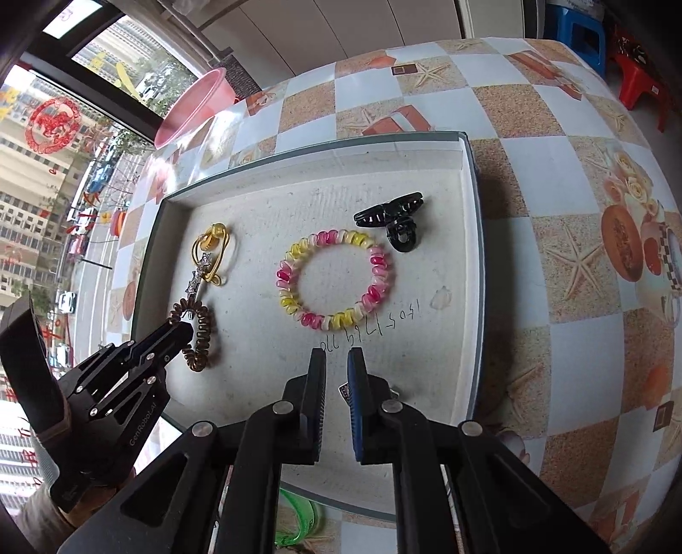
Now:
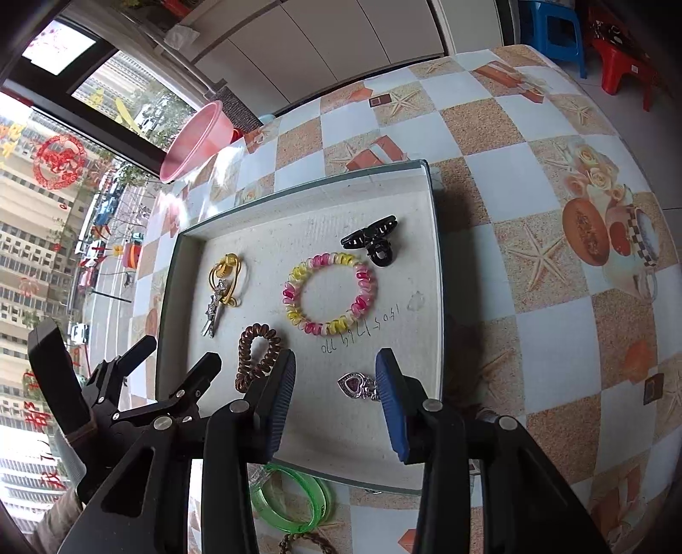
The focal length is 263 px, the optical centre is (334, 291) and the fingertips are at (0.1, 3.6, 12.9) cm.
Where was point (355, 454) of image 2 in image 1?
[350, 469]
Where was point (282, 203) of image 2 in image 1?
[284, 167]
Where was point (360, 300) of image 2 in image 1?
[374, 290]
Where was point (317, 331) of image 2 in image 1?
[317, 324]
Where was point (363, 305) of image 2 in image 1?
[377, 297]
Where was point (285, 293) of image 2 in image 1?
[279, 274]
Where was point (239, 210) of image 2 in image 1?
[233, 173]
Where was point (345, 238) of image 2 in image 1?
[359, 213]
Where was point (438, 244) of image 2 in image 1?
[481, 230]
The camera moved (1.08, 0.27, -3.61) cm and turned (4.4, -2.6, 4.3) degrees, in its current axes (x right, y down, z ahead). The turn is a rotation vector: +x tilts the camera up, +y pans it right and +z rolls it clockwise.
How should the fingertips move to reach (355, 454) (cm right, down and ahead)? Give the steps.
Match in image 1: (350, 469)
Lens distortion: too large to triangulate
Depth ≈ 16.1 cm
Right of the camera ≈ 1.5 cm
Down from the camera ≈ 11.7 cm
Offset = (right, down, depth) - fingertips = (1.5, 11.7, 16.1) - (0.1, 3.6, 12.9) = (1.4, 8.1, 3.2) cm
Between the fingers? no
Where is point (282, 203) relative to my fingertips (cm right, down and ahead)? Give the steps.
Match in image 1: (284, 167)
Lens distortion: small
Corrected for the turn = (284, 167) rotated by (-4.4, 2.6, -4.3) degrees = (290, 195)
Parallax in x = 290 - 282 = 8 px, too small to triangulate
Depth ≈ 22.5 cm
Right of the camera ≈ -4.6 cm
Down from the camera ≈ -7.9 cm
Offset = (right, down, depth) - fingertips = (-4.6, -7.9, 22.5) - (0.1, 3.6, 12.9) = (-4.7, -11.5, 9.6) cm
Between the fingers? no
